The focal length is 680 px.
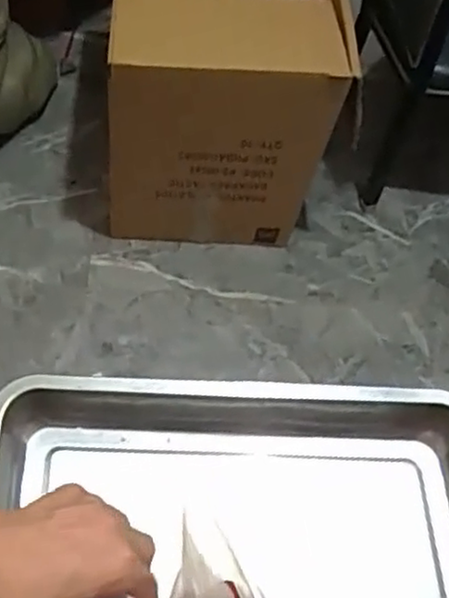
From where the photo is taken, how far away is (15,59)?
5.828ft

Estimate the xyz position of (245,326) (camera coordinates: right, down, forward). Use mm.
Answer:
(44, 58, 1658)

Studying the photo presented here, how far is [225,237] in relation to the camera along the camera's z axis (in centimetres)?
169.4

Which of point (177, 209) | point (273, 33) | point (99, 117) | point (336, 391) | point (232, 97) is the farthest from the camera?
point (99, 117)

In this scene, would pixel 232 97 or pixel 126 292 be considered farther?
pixel 126 292

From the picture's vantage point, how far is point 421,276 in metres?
1.776

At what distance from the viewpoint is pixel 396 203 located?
74.02 inches

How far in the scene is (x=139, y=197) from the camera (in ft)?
5.043

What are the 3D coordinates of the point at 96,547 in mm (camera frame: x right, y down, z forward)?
(-77, 145, 414)

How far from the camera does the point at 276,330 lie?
5.480ft

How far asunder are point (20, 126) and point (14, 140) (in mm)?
74

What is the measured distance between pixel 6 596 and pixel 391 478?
13.15 inches

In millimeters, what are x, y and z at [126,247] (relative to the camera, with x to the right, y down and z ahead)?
(-249, -133, 1676)

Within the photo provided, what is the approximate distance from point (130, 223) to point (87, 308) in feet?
0.761

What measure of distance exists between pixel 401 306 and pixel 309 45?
0.678 metres

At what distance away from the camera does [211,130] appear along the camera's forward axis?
134.8 cm

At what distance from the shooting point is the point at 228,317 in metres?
1.667

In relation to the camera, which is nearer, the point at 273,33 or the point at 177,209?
the point at 273,33

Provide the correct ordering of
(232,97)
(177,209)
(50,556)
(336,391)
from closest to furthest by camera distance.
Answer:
(50,556) → (336,391) → (232,97) → (177,209)

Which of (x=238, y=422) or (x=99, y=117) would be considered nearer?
(x=238, y=422)

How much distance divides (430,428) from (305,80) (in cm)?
81.3

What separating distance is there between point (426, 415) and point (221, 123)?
2.891 ft

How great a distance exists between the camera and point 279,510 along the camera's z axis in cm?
60.0
